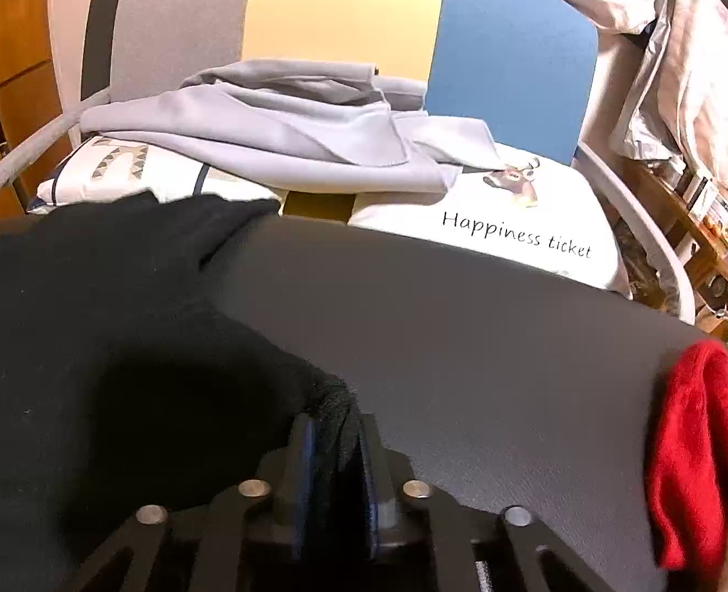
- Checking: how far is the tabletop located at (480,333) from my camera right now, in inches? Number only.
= 6.9
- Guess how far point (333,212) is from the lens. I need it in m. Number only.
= 0.517
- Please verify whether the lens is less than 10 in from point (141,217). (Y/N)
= Y
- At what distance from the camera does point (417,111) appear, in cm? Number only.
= 54.4
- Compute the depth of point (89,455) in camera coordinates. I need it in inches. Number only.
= 3.4
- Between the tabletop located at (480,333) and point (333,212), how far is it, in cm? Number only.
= 38.8
